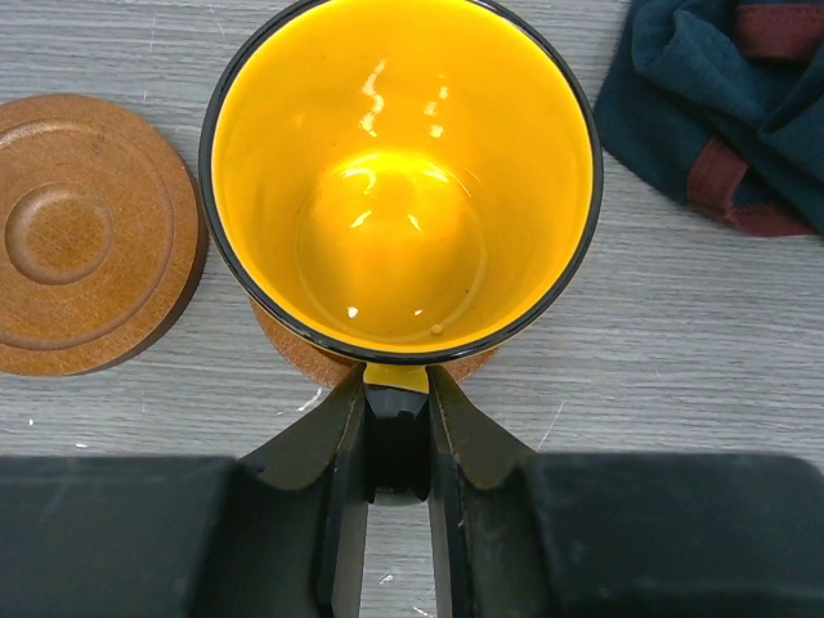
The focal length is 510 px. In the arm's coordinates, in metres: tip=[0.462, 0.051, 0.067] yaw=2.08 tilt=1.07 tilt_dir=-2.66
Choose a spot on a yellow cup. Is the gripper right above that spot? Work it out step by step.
Yellow cup: pixel (402, 177)
Going straight down, the gripper lands at: (397, 375)
Gap right in the image ~ 0.001 m
Gap up in the image ~ 0.059 m
Image right, in the arm's axes = (cos(yaw), sin(yaw)) = (cos(2.08), sin(2.08)) = (-0.487, 0.873)
Image up, in the arm's axes = (-sin(yaw), cos(yaw)) = (-0.873, -0.487)
Move = gap right * image right + gap up * image up = 0.001 * (-0.487, 0.873) + 0.059 * (-0.873, -0.487) = (-0.052, -0.028) m
Goal = tip + move = (0.462, 0.051) + (-0.052, -0.028) = (0.410, 0.023) m
Length of the move = sqrt((-0.052)**2 + (-0.028)**2) = 0.059 m
Lined up (within 0.02 m)? 0.059 >= 0.02, so no
